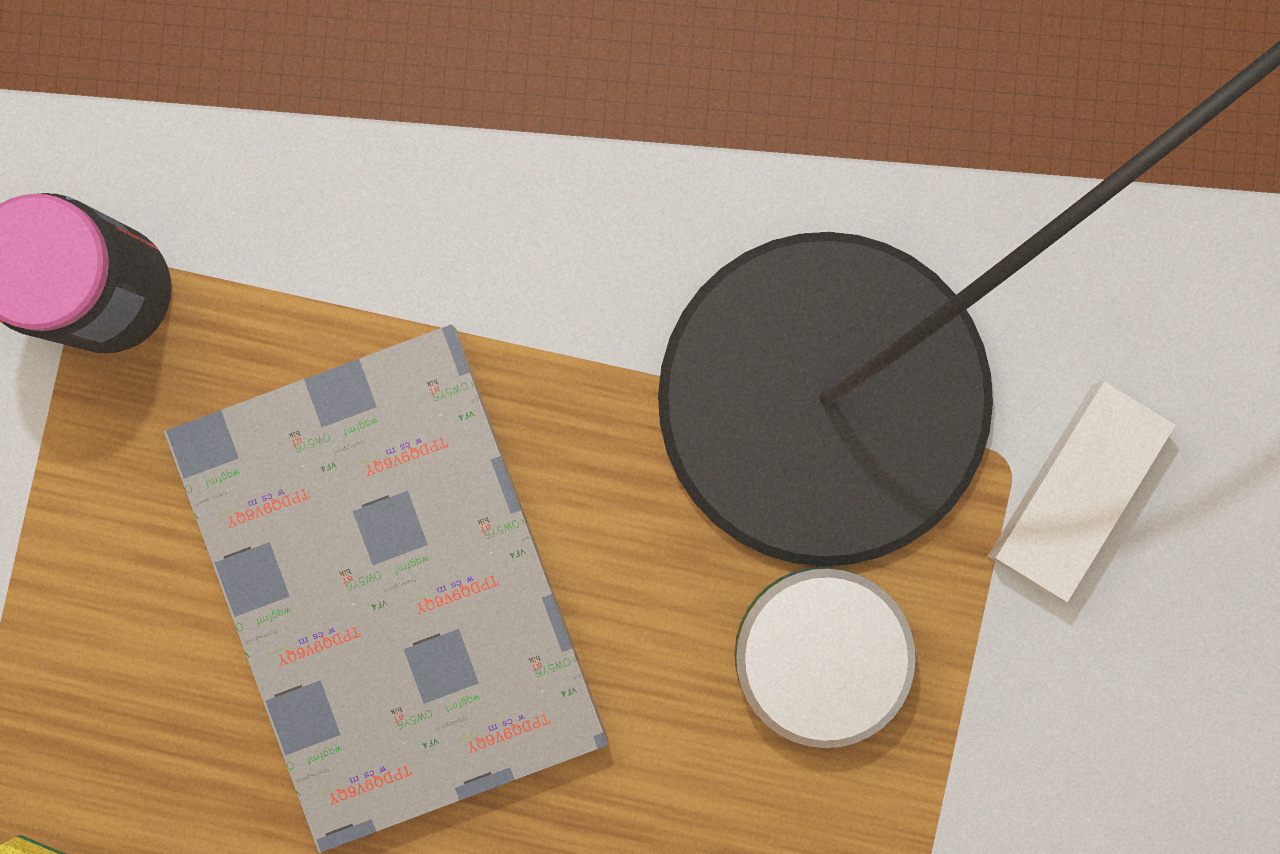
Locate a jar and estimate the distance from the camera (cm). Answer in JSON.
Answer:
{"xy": [78, 275], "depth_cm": 104.5}

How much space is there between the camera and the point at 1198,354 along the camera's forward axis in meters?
1.189

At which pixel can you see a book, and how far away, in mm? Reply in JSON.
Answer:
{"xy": [386, 588], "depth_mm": 1159}

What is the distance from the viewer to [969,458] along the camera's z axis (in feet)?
3.836

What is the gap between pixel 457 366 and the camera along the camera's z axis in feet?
3.813

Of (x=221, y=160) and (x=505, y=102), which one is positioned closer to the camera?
(x=221, y=160)

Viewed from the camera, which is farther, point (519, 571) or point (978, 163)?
point (978, 163)

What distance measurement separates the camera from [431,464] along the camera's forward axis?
1161 mm

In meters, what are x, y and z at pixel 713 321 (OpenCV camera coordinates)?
(0.035, -0.051, 1.171)

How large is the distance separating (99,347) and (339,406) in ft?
0.379

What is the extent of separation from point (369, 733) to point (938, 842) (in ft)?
0.922

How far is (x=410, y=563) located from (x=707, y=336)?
0.588ft

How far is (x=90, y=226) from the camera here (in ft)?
3.433

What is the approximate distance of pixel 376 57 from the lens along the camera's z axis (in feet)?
6.558

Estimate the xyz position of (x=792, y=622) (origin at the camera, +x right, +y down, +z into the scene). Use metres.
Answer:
(0.072, 0.093, 1.150)

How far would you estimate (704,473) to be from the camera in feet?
3.836

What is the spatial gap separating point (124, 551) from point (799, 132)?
0.945 metres

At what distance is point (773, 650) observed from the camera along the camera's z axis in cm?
115.0
